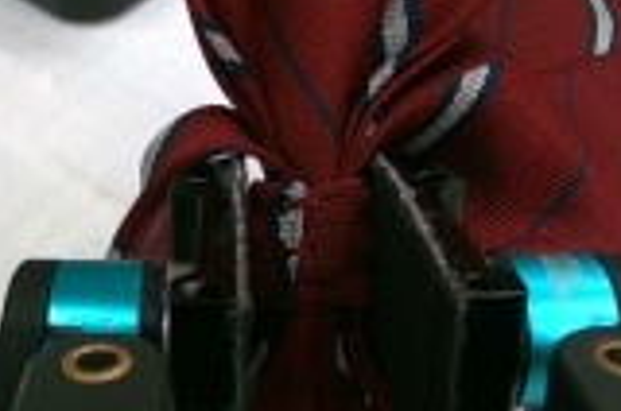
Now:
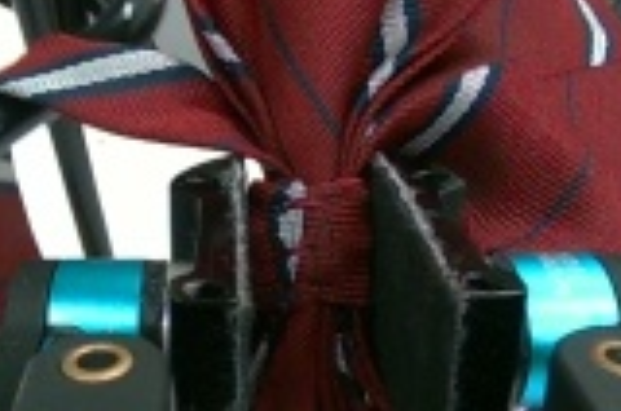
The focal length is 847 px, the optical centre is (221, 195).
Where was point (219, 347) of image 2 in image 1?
on the gripper
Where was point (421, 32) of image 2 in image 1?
moved
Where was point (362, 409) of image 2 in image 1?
moved
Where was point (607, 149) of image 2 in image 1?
moved
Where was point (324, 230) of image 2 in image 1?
moved
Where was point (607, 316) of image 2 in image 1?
on the gripper
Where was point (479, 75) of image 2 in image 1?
moved
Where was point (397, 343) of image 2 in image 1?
on the gripper
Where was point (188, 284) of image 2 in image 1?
on the gripper
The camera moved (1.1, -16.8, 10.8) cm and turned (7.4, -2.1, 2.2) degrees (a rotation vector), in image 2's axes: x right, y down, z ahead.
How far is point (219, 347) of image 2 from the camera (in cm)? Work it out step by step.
Match in image 1: it moves with the camera, so can't triangulate
Estimated depth: about 7.8 cm
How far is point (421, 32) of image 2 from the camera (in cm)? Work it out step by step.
Match in image 1: it moved, so can't triangulate
Estimated depth: about 10.9 cm
